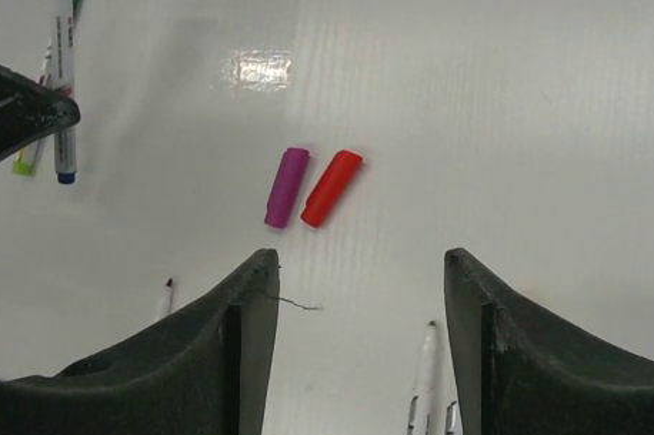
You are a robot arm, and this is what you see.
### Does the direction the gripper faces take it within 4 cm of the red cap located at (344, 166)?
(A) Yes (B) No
B

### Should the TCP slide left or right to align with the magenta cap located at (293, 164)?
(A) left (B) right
A

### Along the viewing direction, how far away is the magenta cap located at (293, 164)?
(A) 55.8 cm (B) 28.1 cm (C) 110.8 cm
B

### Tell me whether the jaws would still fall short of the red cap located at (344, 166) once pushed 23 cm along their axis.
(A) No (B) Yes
A

